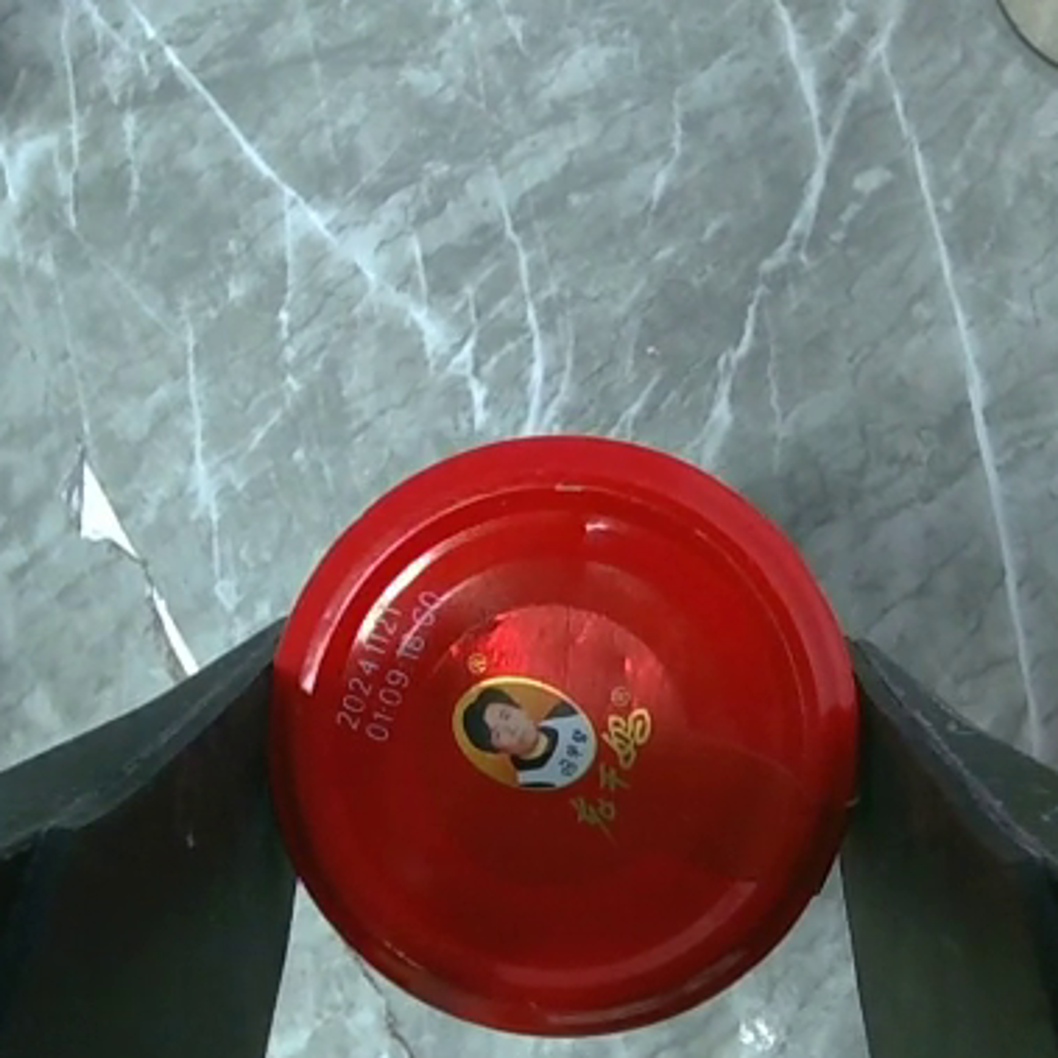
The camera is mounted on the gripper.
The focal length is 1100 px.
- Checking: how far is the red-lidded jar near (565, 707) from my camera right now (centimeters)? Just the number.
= 11.8
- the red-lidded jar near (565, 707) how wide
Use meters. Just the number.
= 0.064
